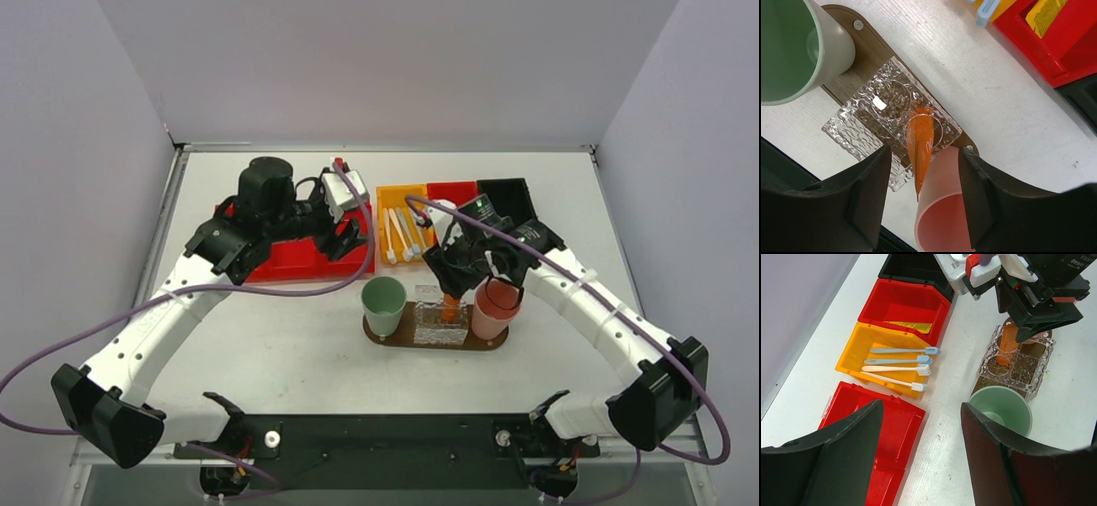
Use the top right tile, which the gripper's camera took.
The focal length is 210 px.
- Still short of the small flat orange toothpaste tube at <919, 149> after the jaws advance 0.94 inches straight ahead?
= No
